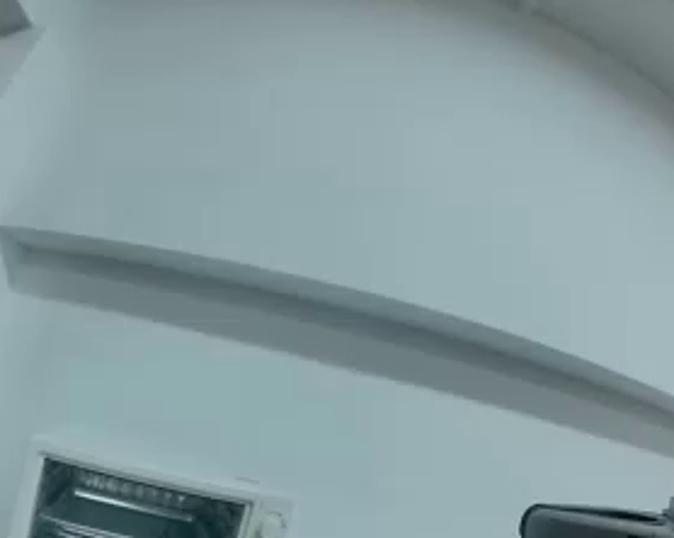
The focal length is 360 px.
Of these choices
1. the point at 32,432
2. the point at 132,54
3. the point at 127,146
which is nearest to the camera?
the point at 32,432

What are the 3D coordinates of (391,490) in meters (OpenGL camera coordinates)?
(0.169, -0.553, -0.855)

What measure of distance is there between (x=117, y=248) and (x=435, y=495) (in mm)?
1073

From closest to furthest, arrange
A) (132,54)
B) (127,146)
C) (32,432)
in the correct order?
(32,432) < (127,146) < (132,54)

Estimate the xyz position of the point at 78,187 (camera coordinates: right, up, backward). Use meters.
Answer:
(-0.677, 0.260, -0.854)

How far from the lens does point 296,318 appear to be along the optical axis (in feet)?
3.23

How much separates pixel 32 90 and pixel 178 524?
1.29 metres

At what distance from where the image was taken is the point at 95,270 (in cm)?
91.8

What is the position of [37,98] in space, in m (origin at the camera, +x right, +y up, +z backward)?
(-0.853, 0.592, -0.878)

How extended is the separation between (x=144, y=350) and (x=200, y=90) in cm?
79.8

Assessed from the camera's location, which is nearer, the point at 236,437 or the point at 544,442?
the point at 236,437

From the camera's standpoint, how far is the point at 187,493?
42.5cm

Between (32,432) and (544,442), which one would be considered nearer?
(32,432)

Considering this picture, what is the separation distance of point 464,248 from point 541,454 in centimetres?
63.6

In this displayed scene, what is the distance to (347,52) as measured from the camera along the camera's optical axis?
4.044 feet

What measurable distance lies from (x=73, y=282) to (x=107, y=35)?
0.95 meters

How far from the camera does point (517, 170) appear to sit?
3.786 feet

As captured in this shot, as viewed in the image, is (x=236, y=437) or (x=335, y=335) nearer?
(x=236, y=437)

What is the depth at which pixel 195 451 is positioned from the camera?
0.78 meters

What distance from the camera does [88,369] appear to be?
800 millimetres

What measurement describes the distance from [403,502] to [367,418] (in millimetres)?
245

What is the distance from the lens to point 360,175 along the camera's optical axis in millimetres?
1018

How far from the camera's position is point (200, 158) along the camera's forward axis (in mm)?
952
